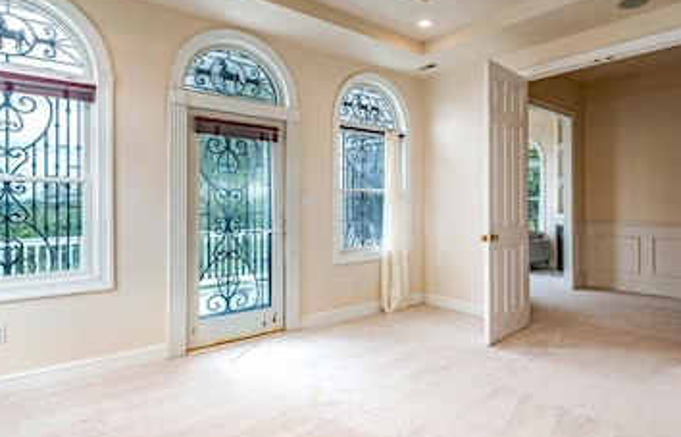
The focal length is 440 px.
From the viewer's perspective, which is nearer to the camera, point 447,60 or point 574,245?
point 447,60

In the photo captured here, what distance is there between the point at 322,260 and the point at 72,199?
2.12m

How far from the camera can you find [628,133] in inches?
222

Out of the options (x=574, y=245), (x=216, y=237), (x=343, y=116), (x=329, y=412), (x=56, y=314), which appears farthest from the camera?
(x=574, y=245)

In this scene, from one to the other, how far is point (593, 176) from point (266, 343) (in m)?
5.21

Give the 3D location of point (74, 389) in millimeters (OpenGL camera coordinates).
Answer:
(-1665, -1100, -3070)

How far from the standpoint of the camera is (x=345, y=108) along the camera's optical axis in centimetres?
469

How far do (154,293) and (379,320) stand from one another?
2110 mm

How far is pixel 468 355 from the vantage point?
334cm

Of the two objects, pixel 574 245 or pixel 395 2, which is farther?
pixel 574 245

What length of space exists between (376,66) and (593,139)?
11.9 ft

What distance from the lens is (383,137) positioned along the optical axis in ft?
16.2

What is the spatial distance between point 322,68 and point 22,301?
307cm

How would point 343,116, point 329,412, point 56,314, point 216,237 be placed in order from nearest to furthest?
point 329,412
point 56,314
point 216,237
point 343,116

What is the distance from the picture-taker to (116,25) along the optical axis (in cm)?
340

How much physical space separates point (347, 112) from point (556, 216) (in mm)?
5525

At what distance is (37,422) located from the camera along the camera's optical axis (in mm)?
2648

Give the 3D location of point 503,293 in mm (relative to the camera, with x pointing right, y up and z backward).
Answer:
(1470, -663, -3700)

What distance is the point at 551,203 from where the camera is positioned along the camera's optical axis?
27.2 ft

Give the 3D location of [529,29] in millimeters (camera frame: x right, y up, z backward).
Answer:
(1686, 1648, -3608)

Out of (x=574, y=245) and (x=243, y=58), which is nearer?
(x=243, y=58)

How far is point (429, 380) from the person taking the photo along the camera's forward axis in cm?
290

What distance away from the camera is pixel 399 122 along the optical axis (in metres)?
5.08
